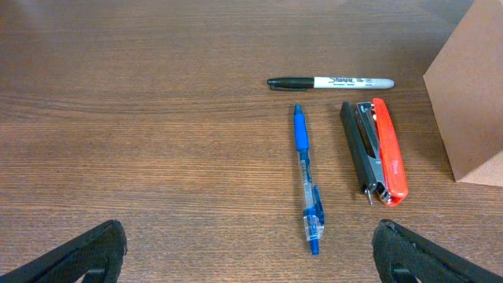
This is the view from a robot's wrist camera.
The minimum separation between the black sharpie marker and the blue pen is 3.0 cm.
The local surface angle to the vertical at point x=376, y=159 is 79 deg.
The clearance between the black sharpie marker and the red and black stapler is 2.2 cm.
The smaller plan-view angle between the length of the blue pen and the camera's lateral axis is 90 deg.
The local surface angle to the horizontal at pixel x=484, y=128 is 88 deg.
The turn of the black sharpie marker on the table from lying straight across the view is 2 deg.
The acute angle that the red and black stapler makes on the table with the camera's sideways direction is 88 deg.
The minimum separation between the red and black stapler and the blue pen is 3.4 cm.
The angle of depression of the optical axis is 56 deg.
